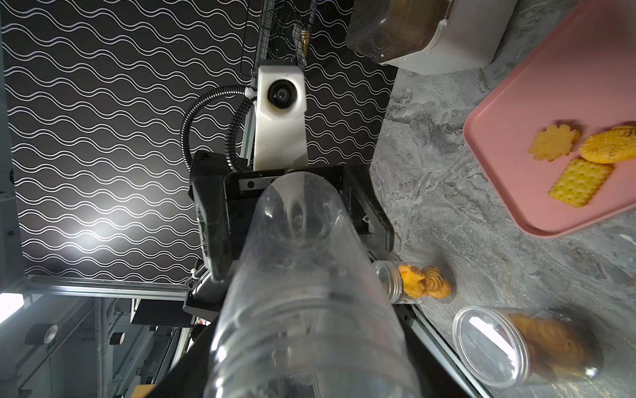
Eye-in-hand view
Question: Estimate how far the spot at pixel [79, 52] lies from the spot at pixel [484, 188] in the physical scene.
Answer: 0.896 m

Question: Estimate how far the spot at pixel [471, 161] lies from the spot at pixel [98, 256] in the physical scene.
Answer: 0.973 m

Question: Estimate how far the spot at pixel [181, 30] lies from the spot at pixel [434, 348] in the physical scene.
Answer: 0.739 m

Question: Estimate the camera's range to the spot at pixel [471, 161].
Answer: 0.386 m

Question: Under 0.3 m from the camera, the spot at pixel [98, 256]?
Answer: Nope

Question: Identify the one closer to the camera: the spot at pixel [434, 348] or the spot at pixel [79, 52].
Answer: The spot at pixel [434, 348]

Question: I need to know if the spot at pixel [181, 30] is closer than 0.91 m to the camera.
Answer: Yep

